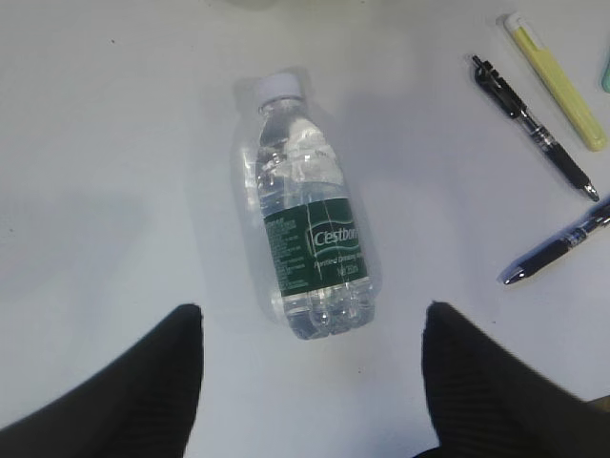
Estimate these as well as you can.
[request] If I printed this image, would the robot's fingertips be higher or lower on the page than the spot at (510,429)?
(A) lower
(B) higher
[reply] B
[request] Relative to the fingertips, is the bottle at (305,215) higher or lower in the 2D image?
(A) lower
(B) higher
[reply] B
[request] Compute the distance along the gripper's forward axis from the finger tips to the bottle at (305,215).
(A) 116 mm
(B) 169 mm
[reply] B
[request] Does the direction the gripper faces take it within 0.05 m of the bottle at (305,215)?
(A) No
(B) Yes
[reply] B
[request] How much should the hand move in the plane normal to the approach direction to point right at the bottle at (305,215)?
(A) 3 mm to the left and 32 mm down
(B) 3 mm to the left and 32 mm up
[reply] A
